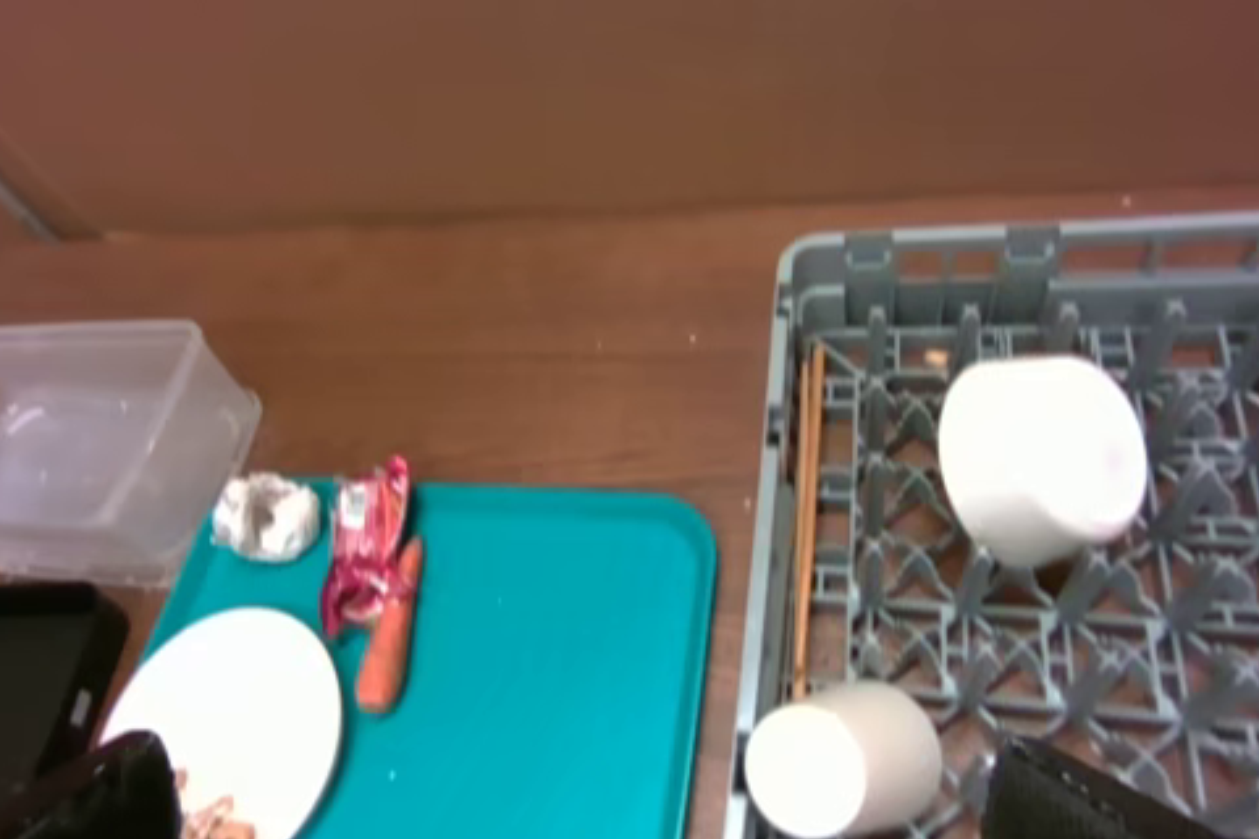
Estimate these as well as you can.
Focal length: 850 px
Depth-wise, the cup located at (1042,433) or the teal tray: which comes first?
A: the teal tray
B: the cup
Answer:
B
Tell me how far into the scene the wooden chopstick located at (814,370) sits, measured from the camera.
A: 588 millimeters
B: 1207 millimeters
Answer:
A
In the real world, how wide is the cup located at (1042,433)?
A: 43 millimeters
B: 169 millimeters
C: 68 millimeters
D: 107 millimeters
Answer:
D
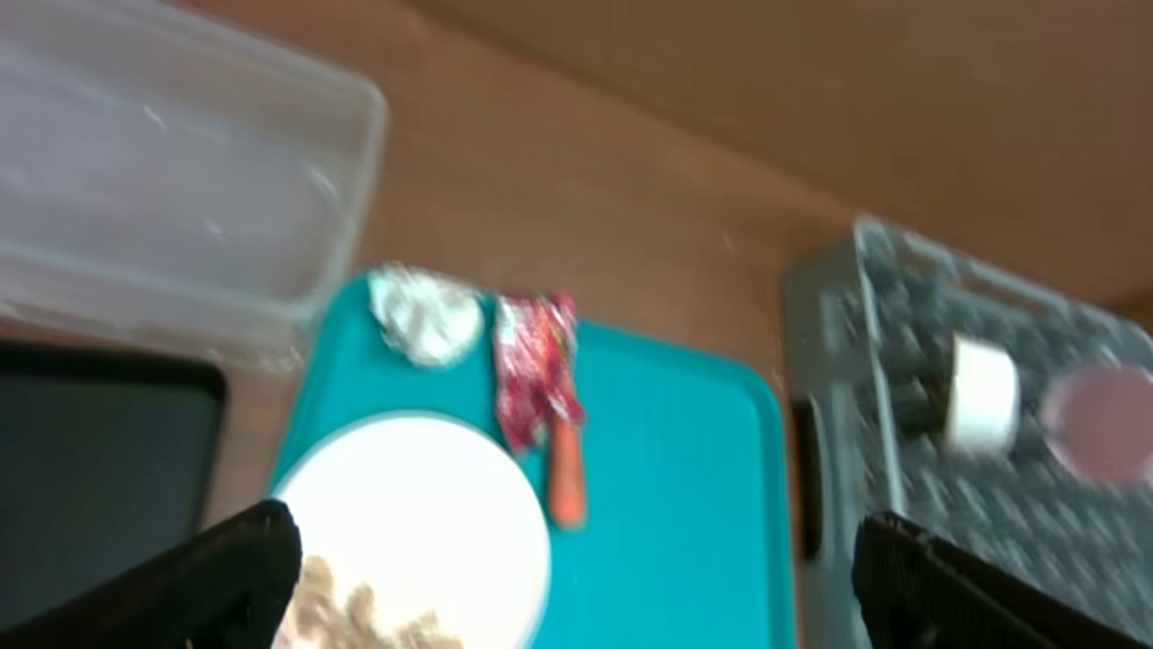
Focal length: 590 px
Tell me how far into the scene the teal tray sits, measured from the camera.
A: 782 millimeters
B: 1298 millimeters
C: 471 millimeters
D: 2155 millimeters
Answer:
C
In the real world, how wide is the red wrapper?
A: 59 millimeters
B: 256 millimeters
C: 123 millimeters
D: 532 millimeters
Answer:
A
